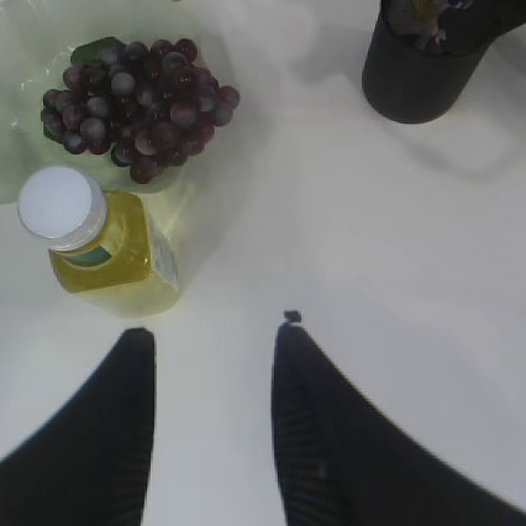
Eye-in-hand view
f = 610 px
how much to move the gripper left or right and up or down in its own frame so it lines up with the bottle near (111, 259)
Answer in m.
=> 0.056 metres left, 0.074 metres down
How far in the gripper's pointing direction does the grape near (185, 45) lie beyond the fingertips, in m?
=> ~0.374 metres
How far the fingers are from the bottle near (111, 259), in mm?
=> ~232 millimetres
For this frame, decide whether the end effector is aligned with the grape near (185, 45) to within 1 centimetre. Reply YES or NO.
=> NO
